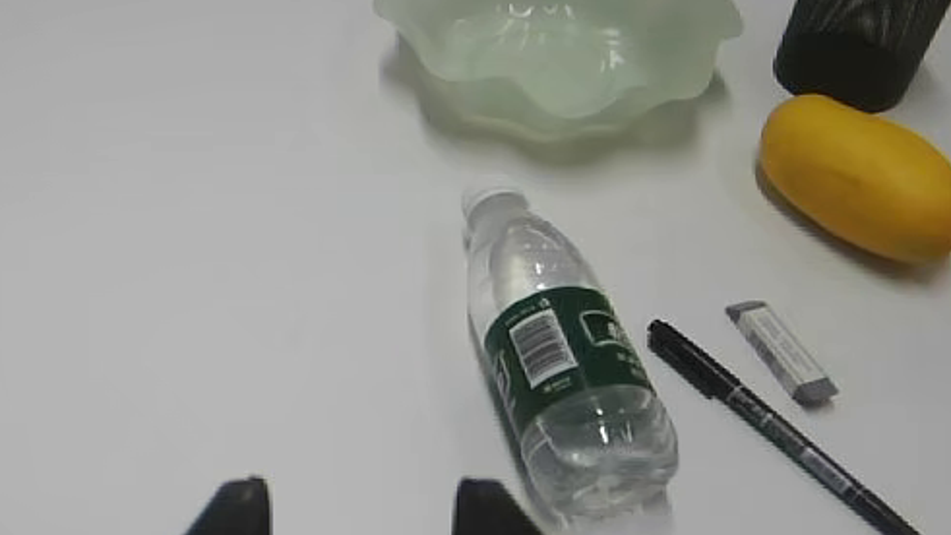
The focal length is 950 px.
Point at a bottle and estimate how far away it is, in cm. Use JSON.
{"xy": [597, 440], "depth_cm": 34.5}
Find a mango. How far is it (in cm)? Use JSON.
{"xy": [864, 175], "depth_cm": 46.2}
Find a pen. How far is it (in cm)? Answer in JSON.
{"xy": [696, 367], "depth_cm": 42.4}
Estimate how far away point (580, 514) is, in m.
0.372
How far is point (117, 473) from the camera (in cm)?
39.5
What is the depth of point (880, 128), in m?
0.479
